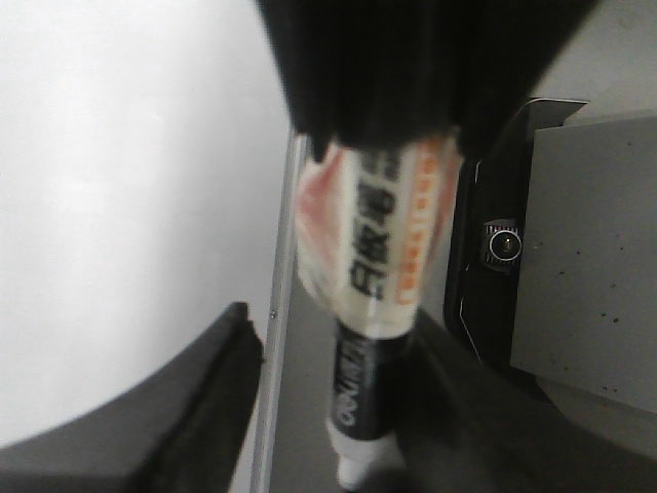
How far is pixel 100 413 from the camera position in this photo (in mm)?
72

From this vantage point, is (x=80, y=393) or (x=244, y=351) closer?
(x=244, y=351)

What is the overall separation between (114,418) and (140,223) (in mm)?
217

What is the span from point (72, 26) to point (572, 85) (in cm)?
96.4

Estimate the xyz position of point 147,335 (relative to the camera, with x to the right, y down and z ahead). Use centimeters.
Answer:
(-10.1, 6.2, 28.2)

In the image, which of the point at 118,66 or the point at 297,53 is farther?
the point at 118,66

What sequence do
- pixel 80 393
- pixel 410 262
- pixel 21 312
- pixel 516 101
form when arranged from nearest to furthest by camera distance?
pixel 516 101 → pixel 410 262 → pixel 21 312 → pixel 80 393

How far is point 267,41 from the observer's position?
33.2 centimetres

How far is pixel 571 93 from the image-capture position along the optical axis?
3.233ft

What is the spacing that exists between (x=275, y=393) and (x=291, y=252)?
0.101 meters

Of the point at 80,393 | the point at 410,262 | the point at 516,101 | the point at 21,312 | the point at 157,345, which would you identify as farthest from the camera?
the point at 157,345

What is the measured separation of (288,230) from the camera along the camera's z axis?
0.360 m

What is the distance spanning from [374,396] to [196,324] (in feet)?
0.736

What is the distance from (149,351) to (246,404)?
19.7cm

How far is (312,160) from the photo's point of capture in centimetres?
8.9

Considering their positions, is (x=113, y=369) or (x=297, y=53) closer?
(x=297, y=53)

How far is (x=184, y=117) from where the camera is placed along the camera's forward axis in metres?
0.288

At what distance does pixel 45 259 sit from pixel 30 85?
0.265 ft

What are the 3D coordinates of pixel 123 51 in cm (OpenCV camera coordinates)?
(-10.5, -8.8, 25.9)

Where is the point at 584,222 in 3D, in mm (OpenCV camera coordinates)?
(325, -2, 645)

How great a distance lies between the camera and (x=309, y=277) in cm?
10.7

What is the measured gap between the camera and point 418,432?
0.098m

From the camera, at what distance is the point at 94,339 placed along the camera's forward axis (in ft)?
0.851
